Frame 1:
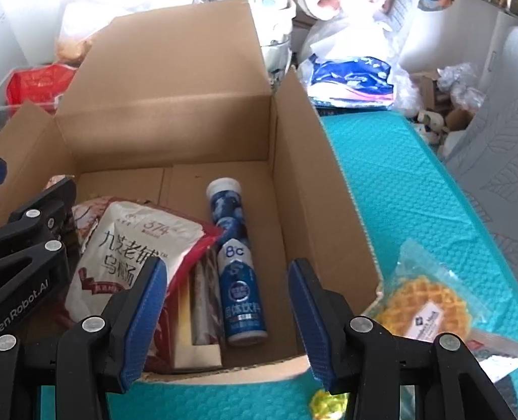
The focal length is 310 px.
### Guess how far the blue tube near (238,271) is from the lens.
About 23cm

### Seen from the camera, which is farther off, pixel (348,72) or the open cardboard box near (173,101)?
Pixel (348,72)

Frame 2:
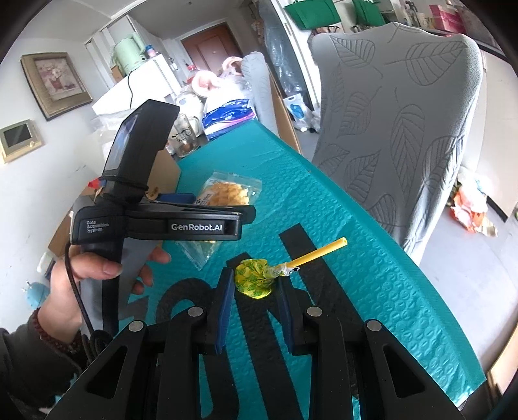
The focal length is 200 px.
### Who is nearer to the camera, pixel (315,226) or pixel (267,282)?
Pixel (267,282)

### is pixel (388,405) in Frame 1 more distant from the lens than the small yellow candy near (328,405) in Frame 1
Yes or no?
No

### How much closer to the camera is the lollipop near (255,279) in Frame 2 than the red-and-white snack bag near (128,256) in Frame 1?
8cm

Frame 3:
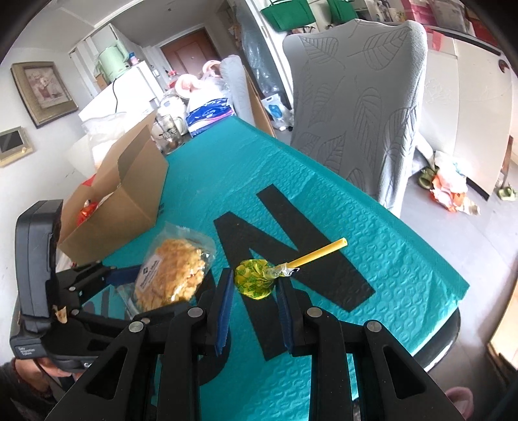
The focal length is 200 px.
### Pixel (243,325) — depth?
About 14cm

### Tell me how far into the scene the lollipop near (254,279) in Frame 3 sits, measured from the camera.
About 11cm

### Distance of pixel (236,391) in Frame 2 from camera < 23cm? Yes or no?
Yes

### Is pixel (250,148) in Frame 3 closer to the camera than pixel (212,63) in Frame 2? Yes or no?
Yes

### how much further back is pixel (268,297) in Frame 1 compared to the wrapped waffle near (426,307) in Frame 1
About 4cm

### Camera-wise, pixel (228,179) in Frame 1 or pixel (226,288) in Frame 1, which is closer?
Pixel (226,288) in Frame 1

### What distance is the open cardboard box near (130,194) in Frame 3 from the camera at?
About 25cm

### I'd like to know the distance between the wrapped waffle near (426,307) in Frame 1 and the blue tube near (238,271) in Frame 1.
About 15cm

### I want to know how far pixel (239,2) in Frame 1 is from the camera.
About 39cm

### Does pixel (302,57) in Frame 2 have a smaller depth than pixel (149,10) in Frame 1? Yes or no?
No

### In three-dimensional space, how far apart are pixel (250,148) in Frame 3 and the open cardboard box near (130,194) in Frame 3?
About 21cm

